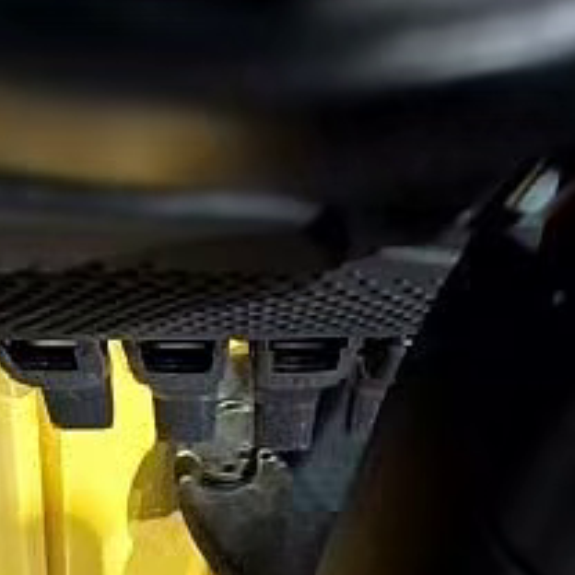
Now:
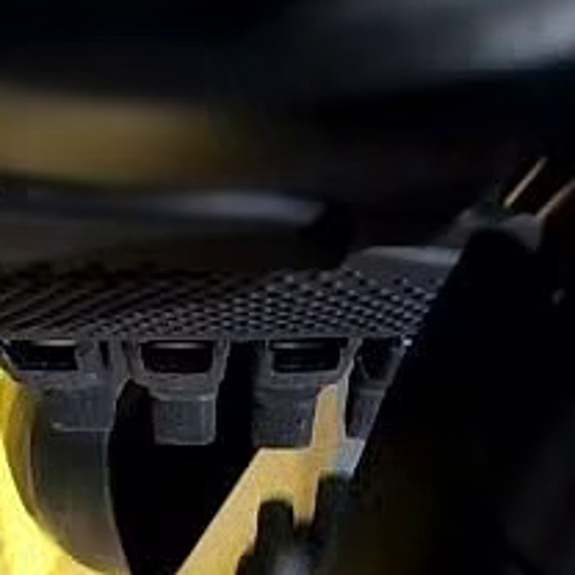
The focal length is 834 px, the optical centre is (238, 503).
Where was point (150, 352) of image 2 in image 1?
on the gripper
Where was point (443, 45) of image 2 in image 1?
on the gripper
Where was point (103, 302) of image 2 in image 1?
on the gripper
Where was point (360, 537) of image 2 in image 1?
on the gripper
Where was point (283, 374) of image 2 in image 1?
on the gripper
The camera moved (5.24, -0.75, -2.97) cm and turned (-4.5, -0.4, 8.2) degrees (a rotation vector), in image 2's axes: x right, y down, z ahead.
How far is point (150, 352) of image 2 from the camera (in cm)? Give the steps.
In image 1: it moves with the camera, so can't triangulate
Estimated depth: about 11.9 cm
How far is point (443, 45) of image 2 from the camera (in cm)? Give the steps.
In image 1: it moves with the camera, so can't triangulate
Estimated depth: about 4.5 cm
